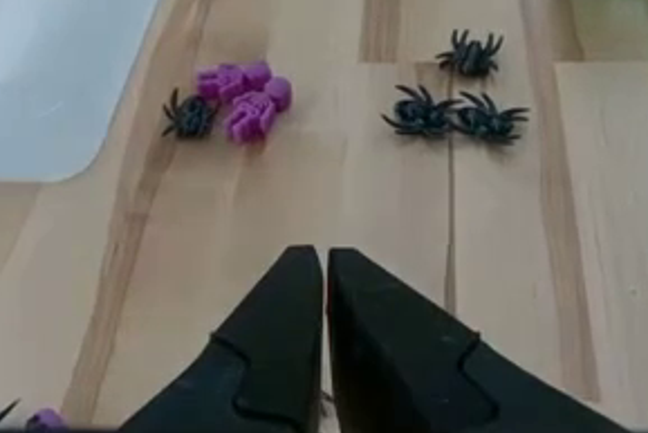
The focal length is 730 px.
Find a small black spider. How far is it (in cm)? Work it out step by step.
Position in the image: (483, 122)
Endpoints: (457, 108), (514, 127)
Apparent span = sqrt((514 - 457)^2 + (127 - 108)^2) = 60 px
Actual span ≈ 2.4 cm
Depth = focal length * actual span / apparent span = 730 * 2.4 / 60 = 29.2 cm
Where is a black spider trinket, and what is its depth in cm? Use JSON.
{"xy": [189, 113], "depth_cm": 32.6}
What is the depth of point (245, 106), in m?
0.315
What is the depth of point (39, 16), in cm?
39.9
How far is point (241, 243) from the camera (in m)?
0.281
